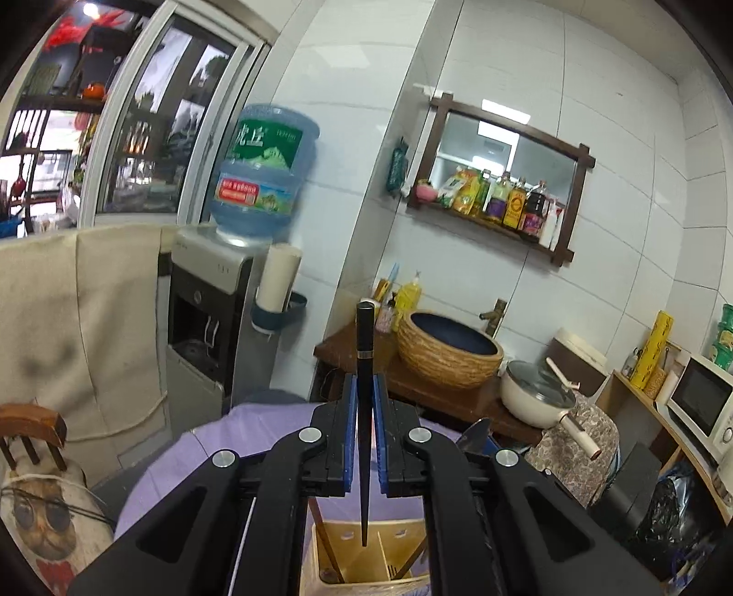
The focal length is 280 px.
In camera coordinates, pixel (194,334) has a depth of 31.8 inches.
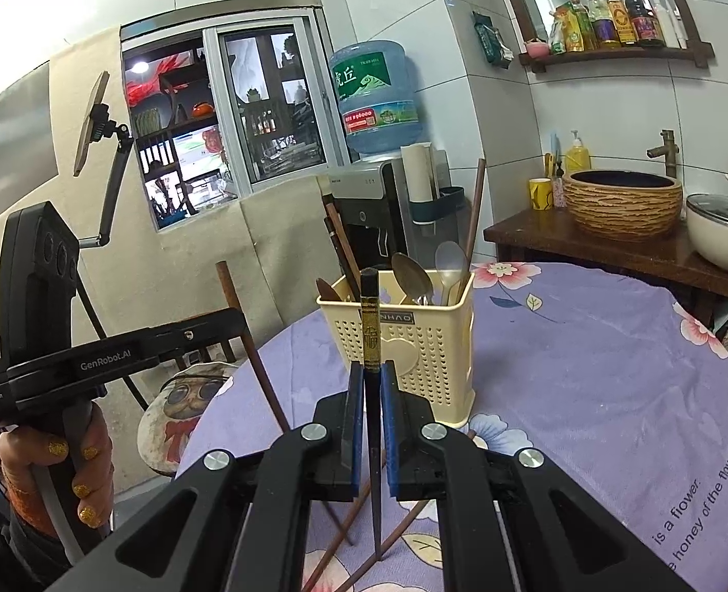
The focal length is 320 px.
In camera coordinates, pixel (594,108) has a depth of 28.9 inches.
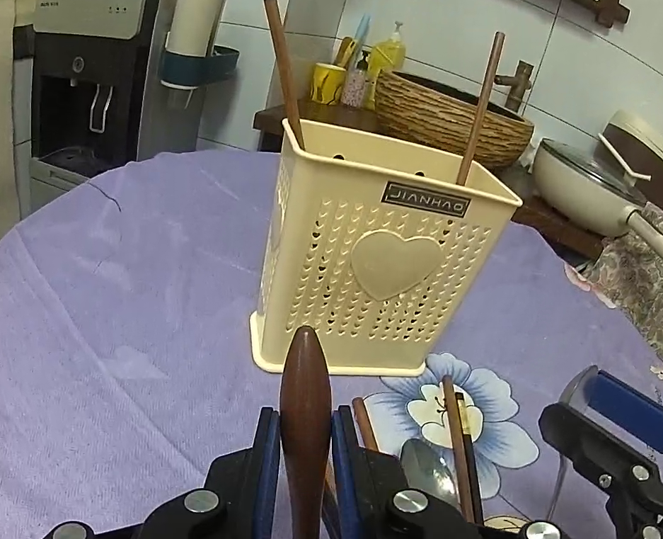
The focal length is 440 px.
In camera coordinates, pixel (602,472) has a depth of 4.6 inches.
